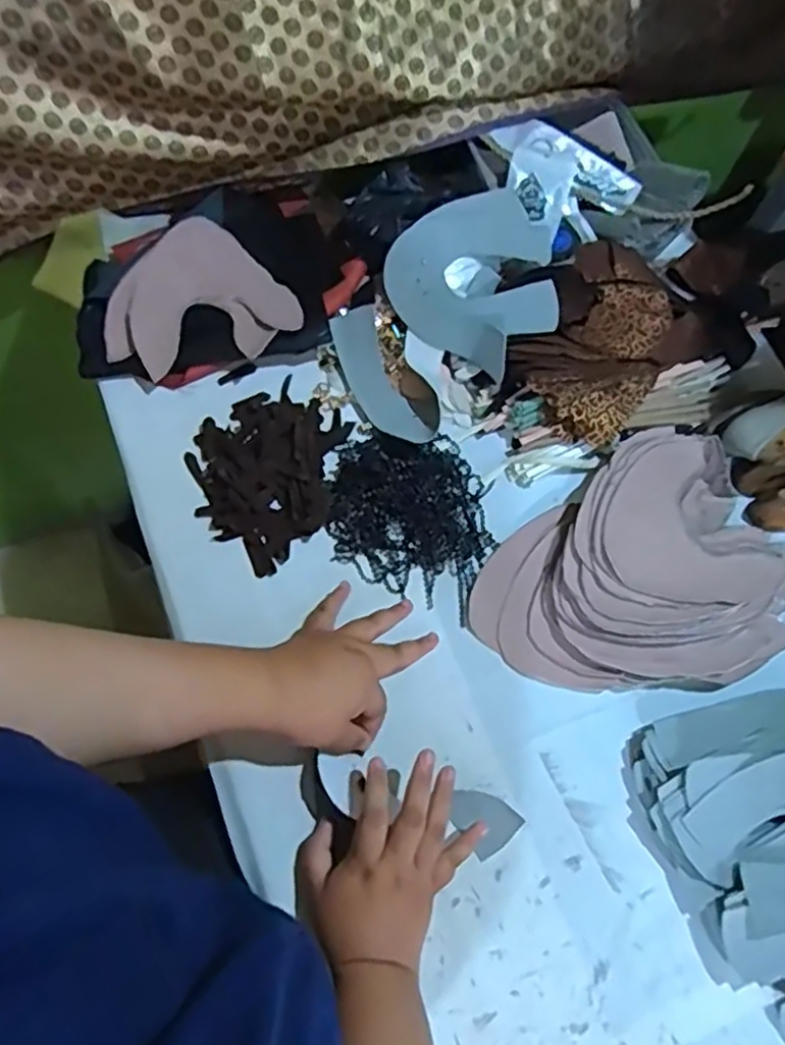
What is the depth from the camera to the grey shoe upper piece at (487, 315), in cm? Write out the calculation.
Opposite edges: (435, 209), (551, 332)
Actual size across the view ≈ 17.1 cm
Apparent size = √((551 - 435)² + (332 - 209)²) = 169 px
Focal length ≈ 710 px
Depth = focal length × actual size / apparent size = 710 × 17.1 / 169 = 71.8 cm
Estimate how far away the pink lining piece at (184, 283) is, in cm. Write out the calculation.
Opposite edges: (233, 236), (108, 362)
Actual size across the view ≈ 17.7 cm
Apparent size = √((233 - 108)² + (362 - 236)²) = 177 px
Depth = focal length × actual size / apparent size = 710 × 17.7 / 177 = 71.0 cm
